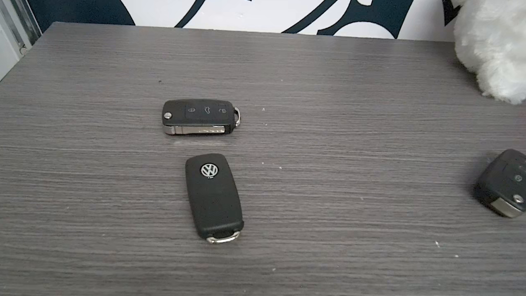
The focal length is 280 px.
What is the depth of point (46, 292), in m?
0.17
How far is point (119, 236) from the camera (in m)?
0.19
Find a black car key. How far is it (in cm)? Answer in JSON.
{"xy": [214, 201], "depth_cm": 19.0}
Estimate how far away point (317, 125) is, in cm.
27.1
